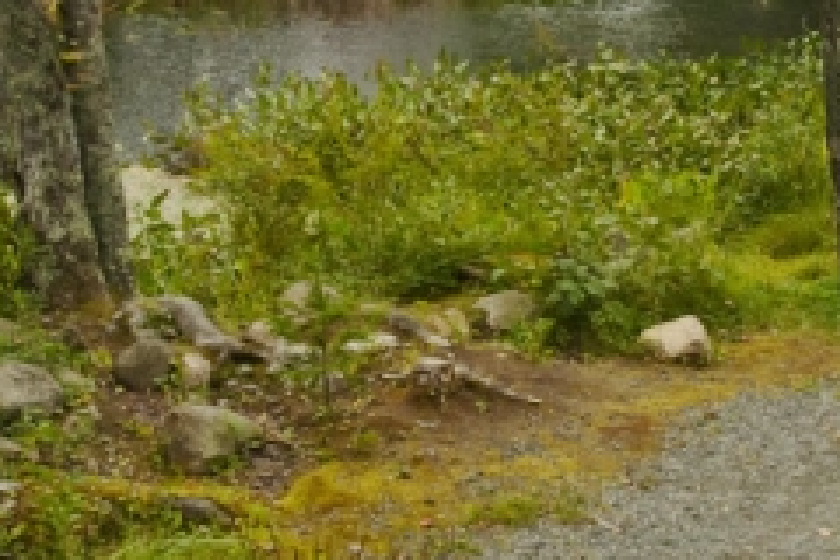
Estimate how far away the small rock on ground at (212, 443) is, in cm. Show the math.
Edge pixels: (163, 438), (261, 438)
Actual size ≈ 30.4 cm
Size in the image = 261 − 163 = 98 px
Focal length ≈ 1970 px
Depth = focal length × actual size / size in the image = 1970 × 30.4 / 98 = 611.1 cm
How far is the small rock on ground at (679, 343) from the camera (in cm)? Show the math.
Edge pixels: (637, 340), (711, 340)
Actual size ≈ 28.2 cm
Size in the image = 711 − 637 = 74 px
Depth = focal length × actual size / size in the image = 1970 × 28.2 / 74 = 750.7 cm
